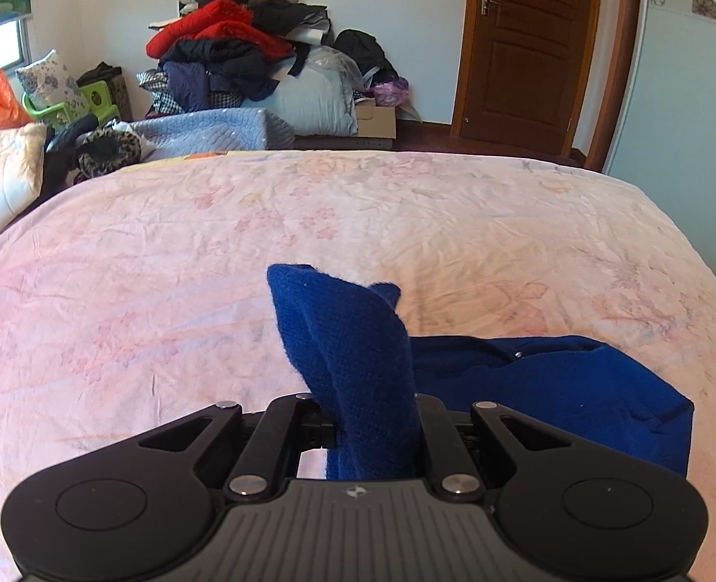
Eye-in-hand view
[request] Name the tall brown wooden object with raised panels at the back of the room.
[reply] A door
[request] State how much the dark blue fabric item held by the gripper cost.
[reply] Can't tell from the photo
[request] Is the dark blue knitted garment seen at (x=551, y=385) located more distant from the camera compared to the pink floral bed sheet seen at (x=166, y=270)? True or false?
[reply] False.
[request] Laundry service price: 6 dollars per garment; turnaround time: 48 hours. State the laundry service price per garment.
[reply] The laundry service price is 6 dollars per garment.
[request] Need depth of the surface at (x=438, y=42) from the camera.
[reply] The surface at (x=438, y=42) sits about 1788 mm away.
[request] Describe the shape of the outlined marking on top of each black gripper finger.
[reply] Oval
